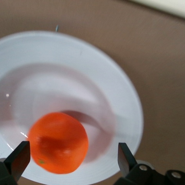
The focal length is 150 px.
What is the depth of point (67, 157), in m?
0.157
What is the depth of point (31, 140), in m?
0.161
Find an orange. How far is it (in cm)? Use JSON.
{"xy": [58, 143], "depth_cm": 15.4}
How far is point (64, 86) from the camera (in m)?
0.182
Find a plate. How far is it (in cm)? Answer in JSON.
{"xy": [55, 65], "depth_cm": 16.4}
